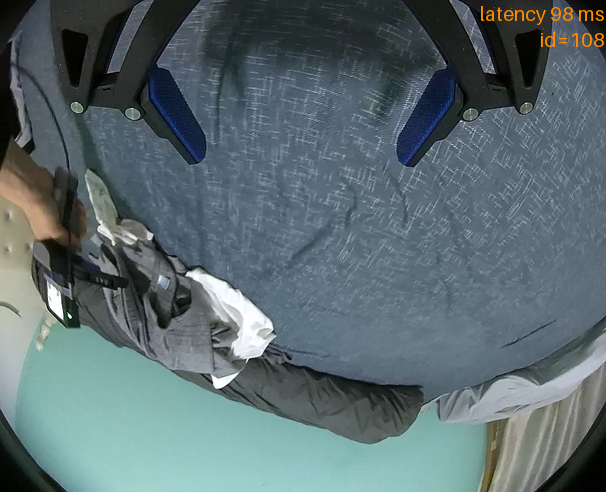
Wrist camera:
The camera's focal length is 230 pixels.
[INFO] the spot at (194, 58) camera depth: 5.8 inches
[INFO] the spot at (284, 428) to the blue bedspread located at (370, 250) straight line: 36.6 inches
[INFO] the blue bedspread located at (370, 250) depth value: 9.9 inches
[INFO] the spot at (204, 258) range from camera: 14.5 inches
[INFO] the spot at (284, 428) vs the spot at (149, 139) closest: The spot at (149, 139)
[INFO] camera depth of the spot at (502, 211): 6.6 inches
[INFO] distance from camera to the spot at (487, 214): 7.0 inches
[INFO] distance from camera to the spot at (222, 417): 27.1 inches
